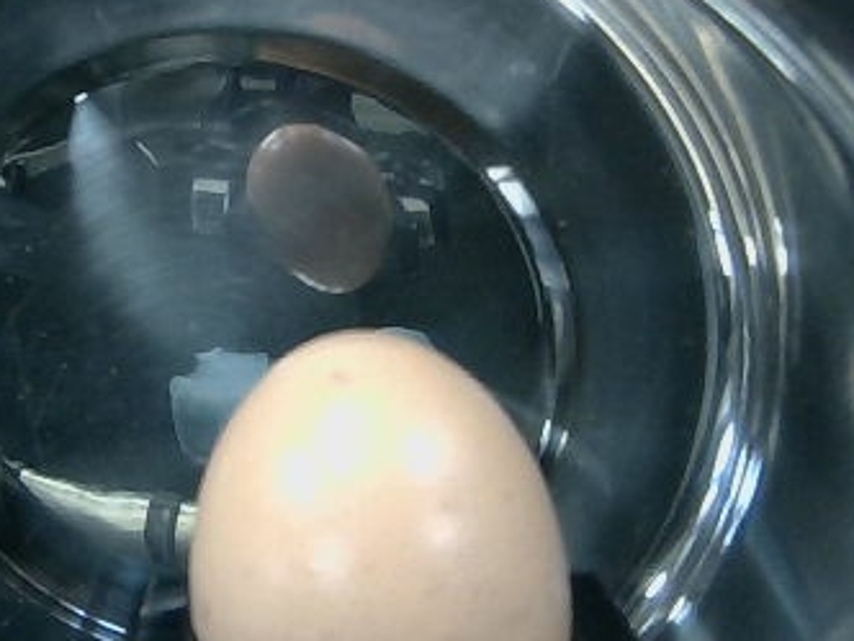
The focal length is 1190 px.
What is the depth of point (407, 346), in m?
0.15
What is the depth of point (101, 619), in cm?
24.8
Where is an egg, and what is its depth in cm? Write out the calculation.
Location: (379, 575)
Edges: (191, 581), (567, 581)
Size in pixels = 567 - 191 = 376 px
Physical size ≈ 4.3 cm
Distance from the camera = focal length × physical size / size in pixels = 1190 × 4.3 / 376 = 13.6 cm
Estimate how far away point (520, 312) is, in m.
0.24
